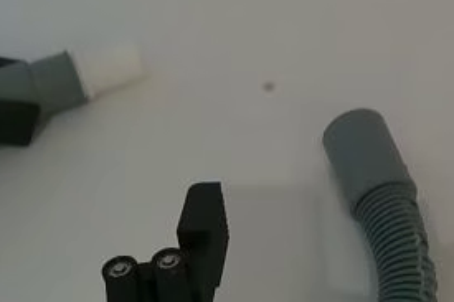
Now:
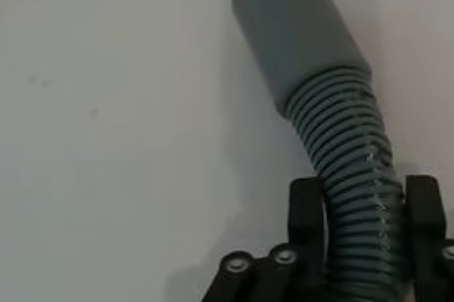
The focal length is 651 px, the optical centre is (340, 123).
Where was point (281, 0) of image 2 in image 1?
[361, 136]
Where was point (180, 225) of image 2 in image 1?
[266, 284]
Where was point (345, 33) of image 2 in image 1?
[403, 164]
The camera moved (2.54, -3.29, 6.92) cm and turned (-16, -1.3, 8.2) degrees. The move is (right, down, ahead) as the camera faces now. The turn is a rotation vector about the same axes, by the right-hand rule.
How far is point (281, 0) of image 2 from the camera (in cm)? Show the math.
In image 1: (361, 136)
Lens distortion: small
With the camera's turn undone = (361, 136) rotated by (16, 1.3, -8.2) degrees = (365, -54)
Shift in x = 365 - 281 = 84 px
Pixels from centre = 365 - 340 = 25 px
Depth = (focal length · move right - pixels from centre · move ahead) / shift = (651 · 2.54 - 25 · 6.92) / 84 = (1653.54 - 173) / 84 = 1480.54 / 84 = 17.6 cm
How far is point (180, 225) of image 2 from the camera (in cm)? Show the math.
In image 1: (266, 284)
Lens distortion: small
With the camera's turn undone = (266, 284) rotated by (16, 1.3, -8.2) degrees = (293, 107)
Shift in y = 107 - 225 = -118 px
Pixels from centre = 107 - 123 = -16 px
Depth = (focal length · move down - pixels from centre · move ahead) / shift = (651 · (-3.29) - (-16) · 6.92) / (-118) = (-2141.79 - (-110.72)) / (-118) = -2031.07 / (-118) = 17.2 cm
